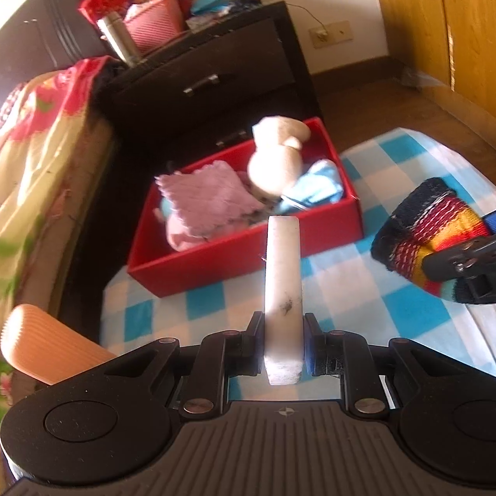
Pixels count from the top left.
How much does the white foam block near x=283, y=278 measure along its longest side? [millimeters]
~101 mm
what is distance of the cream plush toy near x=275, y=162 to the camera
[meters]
~0.333 m
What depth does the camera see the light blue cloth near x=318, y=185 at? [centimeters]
~31.3 cm
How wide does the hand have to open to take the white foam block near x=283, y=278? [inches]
~0.8 in
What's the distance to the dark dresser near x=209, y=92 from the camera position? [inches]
~26.2 in
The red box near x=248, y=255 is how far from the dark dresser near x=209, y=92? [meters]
~0.566 m
